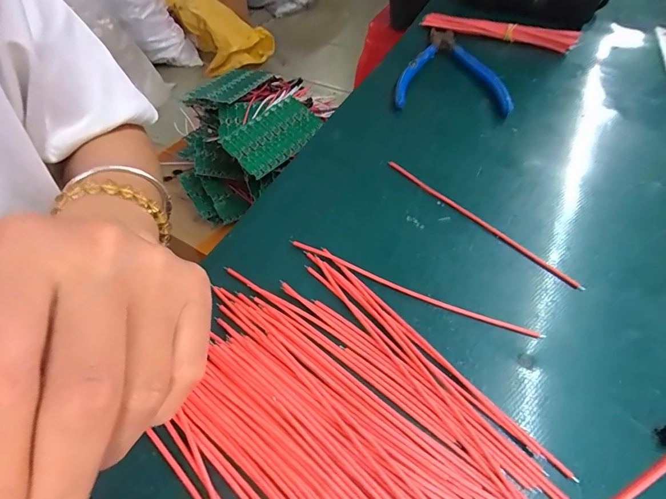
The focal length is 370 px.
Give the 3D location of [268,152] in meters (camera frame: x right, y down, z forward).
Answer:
(-0.094, -0.141, 0.543)

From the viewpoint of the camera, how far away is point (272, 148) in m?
0.548

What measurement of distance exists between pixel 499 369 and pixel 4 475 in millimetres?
186

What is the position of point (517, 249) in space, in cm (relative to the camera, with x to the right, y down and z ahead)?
(11.3, 0.0, 22.9)

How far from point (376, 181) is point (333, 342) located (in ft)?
0.445

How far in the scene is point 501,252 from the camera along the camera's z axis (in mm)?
228

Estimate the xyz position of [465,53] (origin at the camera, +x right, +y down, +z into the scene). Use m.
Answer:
(0.129, -0.190, 0.363)

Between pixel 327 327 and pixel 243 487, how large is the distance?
78 millimetres

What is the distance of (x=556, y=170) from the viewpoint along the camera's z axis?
0.271 m

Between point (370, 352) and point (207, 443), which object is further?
point (370, 352)

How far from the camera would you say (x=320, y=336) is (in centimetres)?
19.0

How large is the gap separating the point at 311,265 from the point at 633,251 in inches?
7.86

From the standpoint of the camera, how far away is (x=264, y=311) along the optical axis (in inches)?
7.79

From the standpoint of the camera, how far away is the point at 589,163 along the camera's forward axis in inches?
10.91

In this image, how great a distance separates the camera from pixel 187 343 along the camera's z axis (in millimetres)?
124

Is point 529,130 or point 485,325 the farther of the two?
point 529,130

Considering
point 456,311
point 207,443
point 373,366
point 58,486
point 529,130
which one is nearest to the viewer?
point 58,486

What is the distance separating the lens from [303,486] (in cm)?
15.0

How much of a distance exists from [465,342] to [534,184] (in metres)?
0.143

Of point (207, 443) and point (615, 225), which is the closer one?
point (207, 443)

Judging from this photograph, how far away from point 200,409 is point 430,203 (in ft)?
0.607

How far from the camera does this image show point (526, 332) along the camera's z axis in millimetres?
194

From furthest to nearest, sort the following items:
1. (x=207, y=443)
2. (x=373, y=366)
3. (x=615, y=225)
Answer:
(x=615, y=225), (x=373, y=366), (x=207, y=443)
